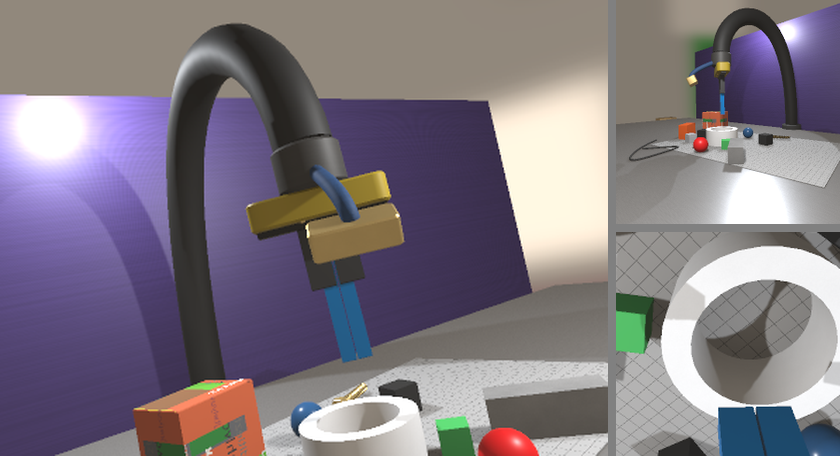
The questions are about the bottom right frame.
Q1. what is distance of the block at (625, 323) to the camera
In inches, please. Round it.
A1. Looks like 7 inches.

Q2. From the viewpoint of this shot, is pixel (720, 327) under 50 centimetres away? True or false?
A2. true

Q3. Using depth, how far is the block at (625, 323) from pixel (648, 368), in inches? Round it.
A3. 2 inches

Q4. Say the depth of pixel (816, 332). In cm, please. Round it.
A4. Its depth is about 20 centimetres.

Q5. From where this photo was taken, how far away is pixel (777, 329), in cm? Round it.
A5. It's roughly 22 centimetres from the lens.

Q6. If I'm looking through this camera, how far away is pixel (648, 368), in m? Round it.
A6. 0.23 metres from the camera.

